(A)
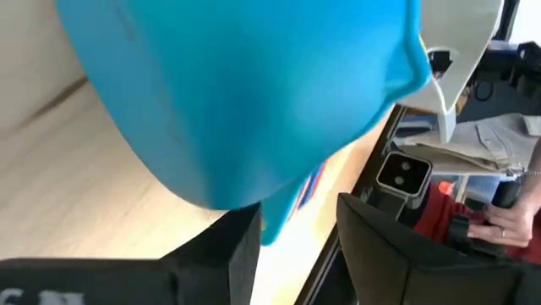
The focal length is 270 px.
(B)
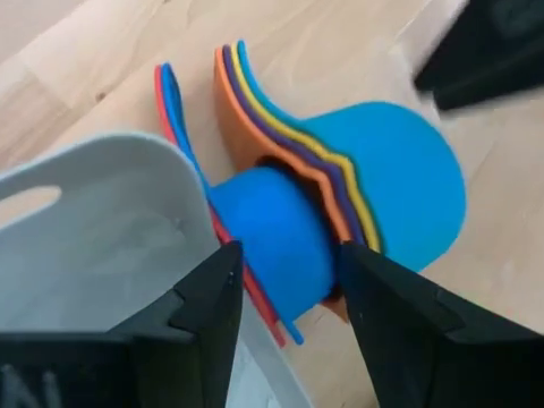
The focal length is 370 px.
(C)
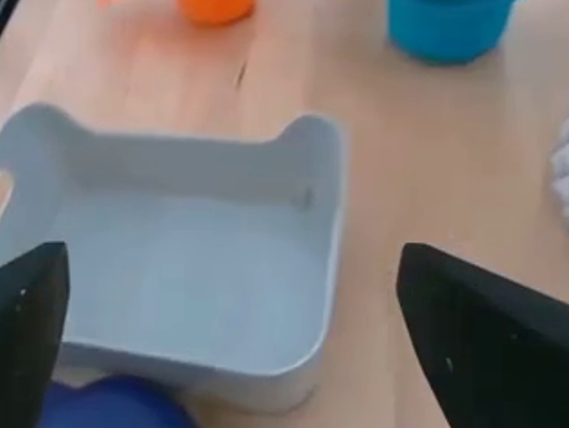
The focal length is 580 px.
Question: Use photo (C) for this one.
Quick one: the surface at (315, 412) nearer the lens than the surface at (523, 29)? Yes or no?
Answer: yes

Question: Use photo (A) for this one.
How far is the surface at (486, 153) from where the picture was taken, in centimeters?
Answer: 94.5 cm

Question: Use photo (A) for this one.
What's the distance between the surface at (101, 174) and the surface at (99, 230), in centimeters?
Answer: 2.2 cm

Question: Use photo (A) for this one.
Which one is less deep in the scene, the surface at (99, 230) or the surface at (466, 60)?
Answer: the surface at (99, 230)

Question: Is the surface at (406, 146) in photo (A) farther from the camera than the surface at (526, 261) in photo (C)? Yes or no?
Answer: yes

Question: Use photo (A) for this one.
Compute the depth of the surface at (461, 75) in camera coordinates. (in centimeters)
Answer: 15.3 cm

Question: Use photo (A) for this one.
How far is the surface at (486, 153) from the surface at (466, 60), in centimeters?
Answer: 100.1 cm

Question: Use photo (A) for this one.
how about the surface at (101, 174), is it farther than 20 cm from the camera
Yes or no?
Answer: no

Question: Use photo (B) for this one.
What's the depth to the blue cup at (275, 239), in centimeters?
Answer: 12.4 cm

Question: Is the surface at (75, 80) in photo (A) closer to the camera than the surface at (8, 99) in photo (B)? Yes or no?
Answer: yes

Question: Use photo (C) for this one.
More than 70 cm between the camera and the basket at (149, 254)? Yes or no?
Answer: no

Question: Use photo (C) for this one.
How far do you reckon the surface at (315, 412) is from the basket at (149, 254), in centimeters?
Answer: 13.0 cm

